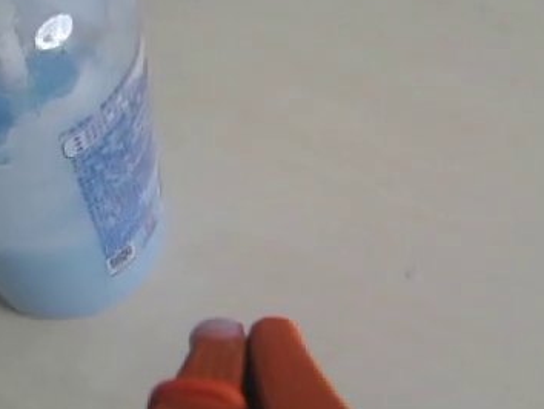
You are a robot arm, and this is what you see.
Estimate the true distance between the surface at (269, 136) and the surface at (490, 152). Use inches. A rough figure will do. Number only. 4
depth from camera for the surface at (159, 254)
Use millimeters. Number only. 346
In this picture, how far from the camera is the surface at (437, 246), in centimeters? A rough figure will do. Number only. 36
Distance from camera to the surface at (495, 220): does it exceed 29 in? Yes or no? No.
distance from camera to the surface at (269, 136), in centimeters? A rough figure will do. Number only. 38
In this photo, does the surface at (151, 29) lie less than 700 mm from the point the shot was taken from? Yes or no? Yes.
